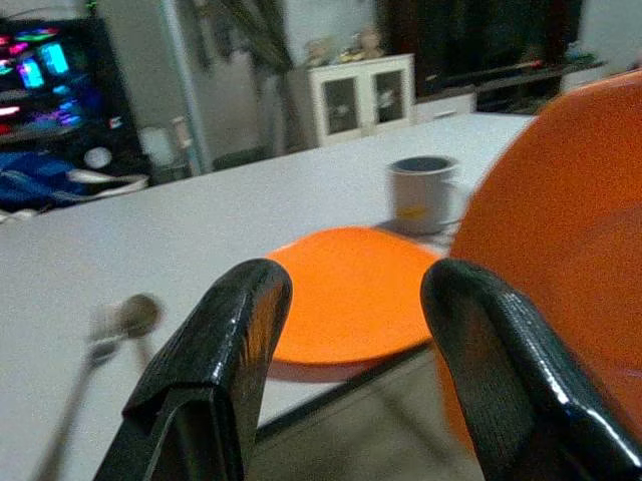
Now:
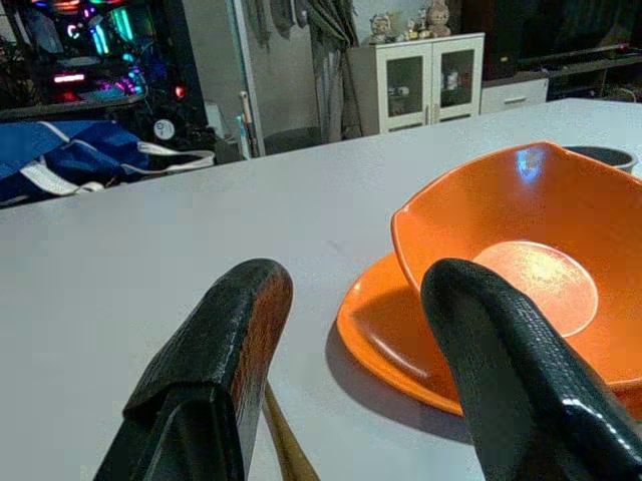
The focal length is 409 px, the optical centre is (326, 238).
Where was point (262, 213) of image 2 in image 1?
[179, 228]
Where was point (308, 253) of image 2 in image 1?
[211, 258]
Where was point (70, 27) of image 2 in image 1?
[3, 62]
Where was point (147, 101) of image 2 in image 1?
[80, 132]
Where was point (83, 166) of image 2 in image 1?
[17, 195]
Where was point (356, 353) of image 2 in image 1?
hidden
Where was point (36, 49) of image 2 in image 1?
out of view
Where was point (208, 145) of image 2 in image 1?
[143, 170]
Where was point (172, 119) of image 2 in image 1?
[108, 147]
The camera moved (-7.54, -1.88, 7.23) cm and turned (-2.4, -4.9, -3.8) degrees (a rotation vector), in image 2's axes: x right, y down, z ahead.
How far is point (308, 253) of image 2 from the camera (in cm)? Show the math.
Same point in image 1: (211, 258)
Lens distortion: small
Corrected for the turn = (211, 258) rotated by (2.4, 4.9, 3.8) degrees = (248, 234)
Parallax in x = 248 - 308 = -60 px
Pixels from centre = 248 - 326 = -78 px
Depth = (focal length · move right - pixels from centre · move ahead) / parallax = (409 · (-7.54) - (-78) · 7.23) / (-60) = (-3083.86 - (-563.94)) / (-60) = -2519.92 / (-60) = 42.0 cm
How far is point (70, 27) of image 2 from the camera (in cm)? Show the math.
Same point in image 1: (3, 62)
Lens distortion: small
Corrected for the turn = (3, 62) rotated by (2.4, 4.9, 3.8) degrees = (63, 33)
Parallax in x = 63 - 70 = -7 px, too small to triangulate
Depth ≈ 103.5 cm
